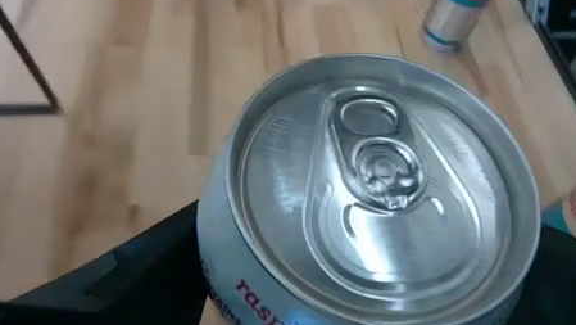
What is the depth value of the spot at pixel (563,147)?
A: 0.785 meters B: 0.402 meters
B
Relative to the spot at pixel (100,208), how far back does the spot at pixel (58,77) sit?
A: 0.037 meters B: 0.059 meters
B
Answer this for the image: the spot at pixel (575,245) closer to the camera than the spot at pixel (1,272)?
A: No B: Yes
B
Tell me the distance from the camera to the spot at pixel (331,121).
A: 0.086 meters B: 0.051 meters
A
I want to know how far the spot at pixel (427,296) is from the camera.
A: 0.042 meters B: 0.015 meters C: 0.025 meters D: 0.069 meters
D
